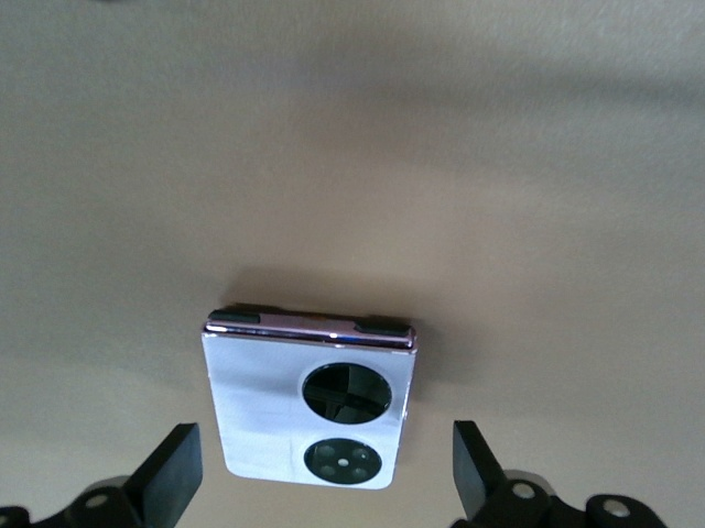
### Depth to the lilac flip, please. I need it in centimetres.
15.8cm

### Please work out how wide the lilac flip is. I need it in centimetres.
7.2cm

